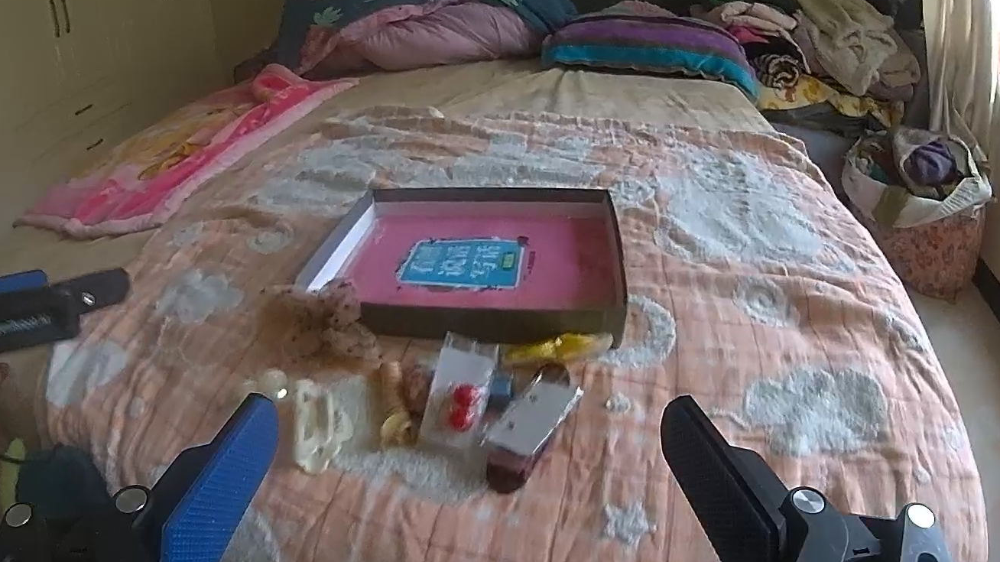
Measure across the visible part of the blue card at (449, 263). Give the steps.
Actual size ≈ 12.6 cm
Edge pixels: (403, 263), (521, 263)
Apparent size = 521 − 403 = 118 px
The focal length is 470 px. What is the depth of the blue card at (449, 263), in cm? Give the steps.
Depth = focal length × actual size / apparent size = 470 × 12.6 / 118 = 50.2 cm
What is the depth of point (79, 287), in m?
0.16
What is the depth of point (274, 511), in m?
0.29
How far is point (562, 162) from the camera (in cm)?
71.0
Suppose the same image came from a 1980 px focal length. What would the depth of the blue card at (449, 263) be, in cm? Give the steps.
Depth = focal length × actual size / apparent size = 1980 × 12.6 / 118 = 211.4 cm
